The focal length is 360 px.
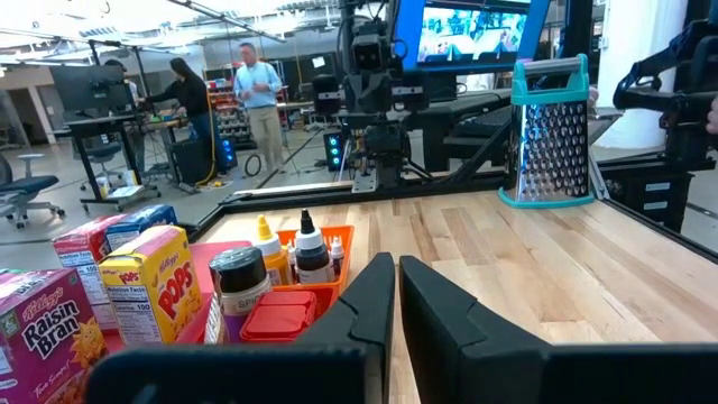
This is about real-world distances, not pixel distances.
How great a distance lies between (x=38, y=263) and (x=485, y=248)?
328.7cm

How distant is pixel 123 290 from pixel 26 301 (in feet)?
0.197

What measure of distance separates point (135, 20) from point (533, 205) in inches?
185.41

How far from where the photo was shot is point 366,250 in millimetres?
514

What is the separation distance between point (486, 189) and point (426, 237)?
0.724ft

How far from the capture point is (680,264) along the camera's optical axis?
390 mm

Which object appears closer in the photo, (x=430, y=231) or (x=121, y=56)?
(x=430, y=231)

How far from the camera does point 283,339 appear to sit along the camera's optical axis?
241mm

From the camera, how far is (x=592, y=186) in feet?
1.926

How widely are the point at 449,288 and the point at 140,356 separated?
0.202ft

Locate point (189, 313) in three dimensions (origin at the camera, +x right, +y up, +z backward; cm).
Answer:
(-17.1, -10.6, -35.6)

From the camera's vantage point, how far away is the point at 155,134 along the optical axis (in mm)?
4015

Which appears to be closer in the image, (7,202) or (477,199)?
(477,199)

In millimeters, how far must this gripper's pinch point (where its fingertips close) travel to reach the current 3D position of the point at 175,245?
300

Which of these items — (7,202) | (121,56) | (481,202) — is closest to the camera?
(481,202)

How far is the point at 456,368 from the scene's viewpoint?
61 millimetres

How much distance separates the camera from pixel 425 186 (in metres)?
0.698

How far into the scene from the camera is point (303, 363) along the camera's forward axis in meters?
0.035

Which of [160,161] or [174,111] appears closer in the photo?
[174,111]

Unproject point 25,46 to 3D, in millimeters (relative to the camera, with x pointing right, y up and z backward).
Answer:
(-3509, 1659, -3750)

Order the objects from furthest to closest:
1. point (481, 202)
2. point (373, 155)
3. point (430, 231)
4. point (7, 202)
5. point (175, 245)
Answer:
1. point (7, 202)
2. point (373, 155)
3. point (481, 202)
4. point (430, 231)
5. point (175, 245)

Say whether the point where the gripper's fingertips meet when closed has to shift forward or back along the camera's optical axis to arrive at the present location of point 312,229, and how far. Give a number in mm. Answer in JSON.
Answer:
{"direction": "forward", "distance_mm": 264}

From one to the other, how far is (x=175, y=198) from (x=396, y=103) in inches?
139.07

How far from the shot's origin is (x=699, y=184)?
1.838 ft

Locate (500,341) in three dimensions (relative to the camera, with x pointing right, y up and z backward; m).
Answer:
(0.022, -0.022, -0.059)

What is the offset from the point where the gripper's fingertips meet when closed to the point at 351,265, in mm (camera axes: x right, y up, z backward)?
(-24, -60, -374)

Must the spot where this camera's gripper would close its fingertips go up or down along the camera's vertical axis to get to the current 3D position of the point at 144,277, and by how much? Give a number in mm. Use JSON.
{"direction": "down", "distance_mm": 40}
